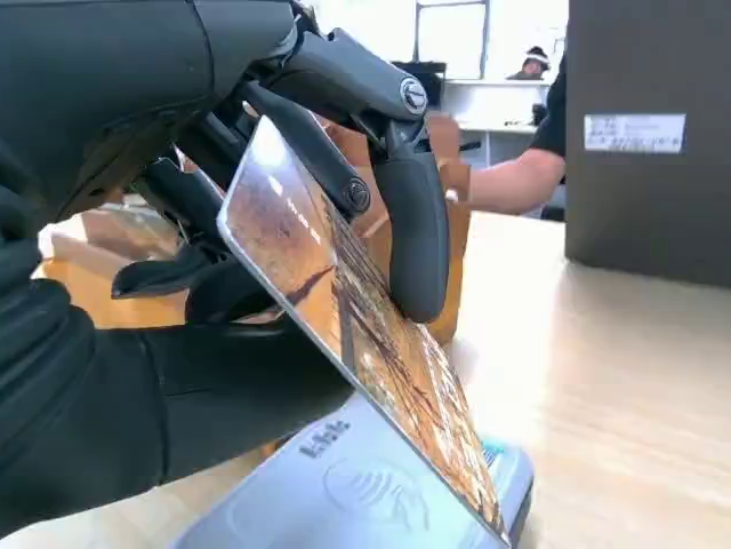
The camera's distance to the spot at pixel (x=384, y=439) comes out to 18.7 cm.
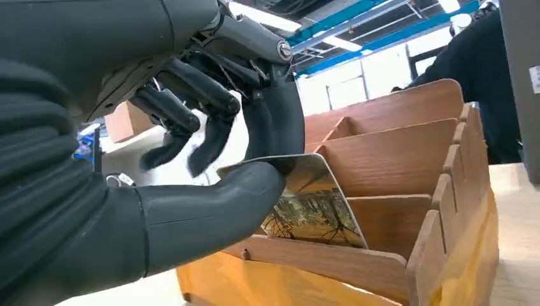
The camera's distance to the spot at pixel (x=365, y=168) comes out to 23.1 cm.
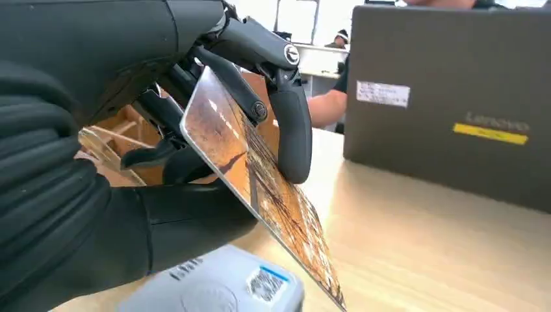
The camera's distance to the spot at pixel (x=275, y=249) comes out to 25.3 cm.
